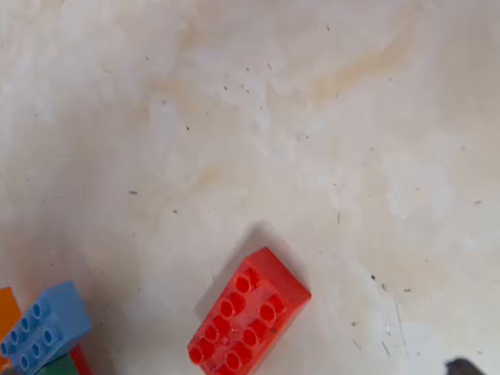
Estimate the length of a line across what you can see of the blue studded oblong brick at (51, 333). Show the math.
Real span ~ 3.5 cm
Edges: (28, 310), (68, 351)
Span in the image = sqrt((68 - 28)**2 + (351 - 310)**2) = 57 px
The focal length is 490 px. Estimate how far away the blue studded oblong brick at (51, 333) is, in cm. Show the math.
Depth = focal length * real span / span in the image = 490 * 3.5 / 57 = 30.1 cm
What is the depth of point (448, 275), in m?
0.197
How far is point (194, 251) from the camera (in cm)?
27.3
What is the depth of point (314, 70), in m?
0.228
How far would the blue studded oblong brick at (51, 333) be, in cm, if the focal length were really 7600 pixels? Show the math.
Depth = focal length * real span / span in the image = 7600 * 3.5 / 57 = 466.7 cm
